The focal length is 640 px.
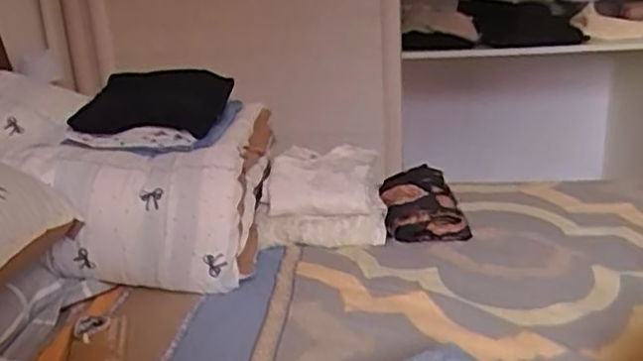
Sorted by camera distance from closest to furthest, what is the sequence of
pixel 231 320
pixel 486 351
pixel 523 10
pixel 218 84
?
pixel 486 351 < pixel 231 320 < pixel 218 84 < pixel 523 10

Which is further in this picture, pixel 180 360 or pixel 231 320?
pixel 231 320

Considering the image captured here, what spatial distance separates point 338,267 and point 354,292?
8.3 cm

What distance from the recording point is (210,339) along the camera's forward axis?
925mm

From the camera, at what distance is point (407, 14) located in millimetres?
2063

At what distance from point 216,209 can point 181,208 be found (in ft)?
0.191

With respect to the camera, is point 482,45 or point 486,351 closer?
point 486,351

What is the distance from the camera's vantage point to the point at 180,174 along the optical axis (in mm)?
1048

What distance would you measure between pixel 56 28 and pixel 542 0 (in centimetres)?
147.8

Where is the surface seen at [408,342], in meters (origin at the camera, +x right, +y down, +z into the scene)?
(0.116, 0.217, 0.852)

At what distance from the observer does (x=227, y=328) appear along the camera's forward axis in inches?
37.64

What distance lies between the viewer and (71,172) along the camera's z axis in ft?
3.451

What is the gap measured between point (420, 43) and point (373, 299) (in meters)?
1.227

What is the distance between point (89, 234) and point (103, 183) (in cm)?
8.6

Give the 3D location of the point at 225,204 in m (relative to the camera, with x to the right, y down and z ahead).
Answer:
(-0.155, 0.039, 1.034)

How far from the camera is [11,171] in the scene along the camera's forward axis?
0.979m

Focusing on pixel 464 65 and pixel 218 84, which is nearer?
pixel 218 84

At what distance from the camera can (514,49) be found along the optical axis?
183.4 cm

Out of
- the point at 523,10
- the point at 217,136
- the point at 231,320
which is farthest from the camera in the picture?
the point at 523,10

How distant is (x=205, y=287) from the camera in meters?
1.050

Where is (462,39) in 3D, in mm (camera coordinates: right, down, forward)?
(427, -427, 1923)

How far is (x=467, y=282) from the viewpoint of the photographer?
106.1cm

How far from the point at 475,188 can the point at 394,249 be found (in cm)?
33.8
